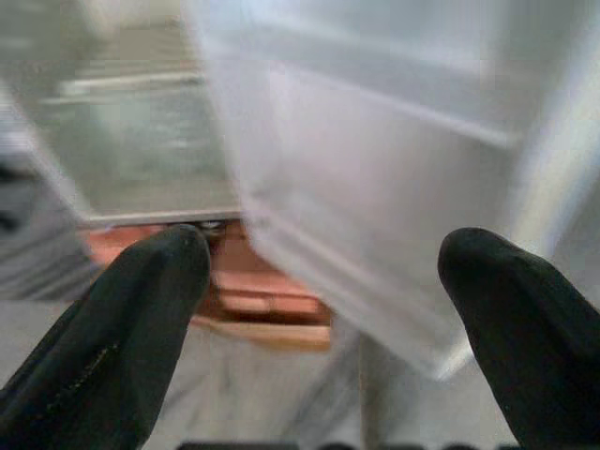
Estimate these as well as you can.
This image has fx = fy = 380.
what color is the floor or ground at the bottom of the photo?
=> grayish
How far is the spot at column 192, row 253 from the fridge shelves at column 142, row 141?
=> About 0.777 metres
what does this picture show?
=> a blurry close view of what looks like an open fridge with its pale door swung out, some reddish-brown objects below it, and two black gripper fingers in front.
Pick the nearer of the spot at column 280, row 41 and the spot at column 595, row 345.
=> The spot at column 595, row 345
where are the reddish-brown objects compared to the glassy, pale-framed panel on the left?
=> just below it
I need to know which is nearer the camera, the fridge shelves at column 142, row 141 or the spot at column 190, row 28.
=> The spot at column 190, row 28
